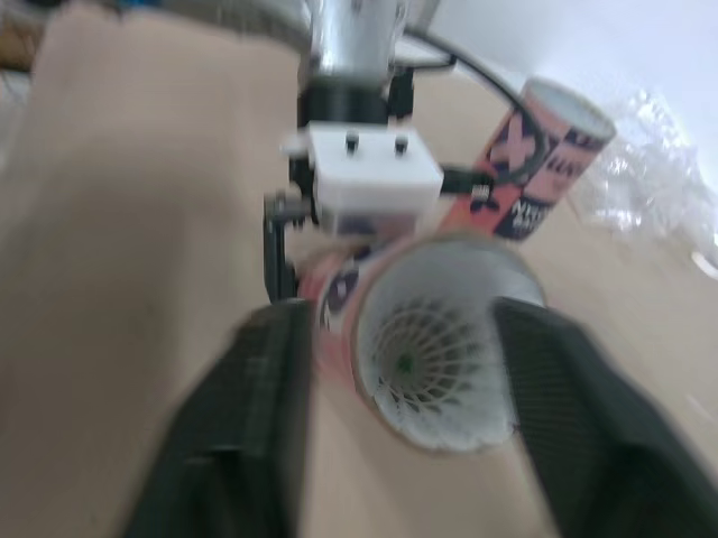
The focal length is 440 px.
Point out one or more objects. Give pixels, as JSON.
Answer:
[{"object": "shuttlecock", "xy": [425, 359]}]

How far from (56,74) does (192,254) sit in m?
0.216

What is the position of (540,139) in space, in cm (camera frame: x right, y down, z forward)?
(10.5, -7.7, 25.5)

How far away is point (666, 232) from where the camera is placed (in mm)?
484

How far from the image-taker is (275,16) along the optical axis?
0.690 feet

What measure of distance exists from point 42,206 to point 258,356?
271 mm

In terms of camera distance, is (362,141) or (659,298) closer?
(362,141)

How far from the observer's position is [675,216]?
19.30 inches

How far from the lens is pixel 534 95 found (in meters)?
0.280

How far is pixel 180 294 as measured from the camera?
25.8 centimetres

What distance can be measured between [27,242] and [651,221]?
22.37 inches

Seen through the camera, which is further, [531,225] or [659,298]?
[659,298]

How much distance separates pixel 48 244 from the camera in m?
0.250

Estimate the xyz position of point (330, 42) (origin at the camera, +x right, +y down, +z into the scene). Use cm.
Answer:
(-1.3, -10.5, 20.1)

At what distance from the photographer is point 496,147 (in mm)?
304

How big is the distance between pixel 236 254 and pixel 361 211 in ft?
0.524

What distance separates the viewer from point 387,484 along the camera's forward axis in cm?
22.4

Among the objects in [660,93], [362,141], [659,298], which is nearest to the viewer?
[362,141]
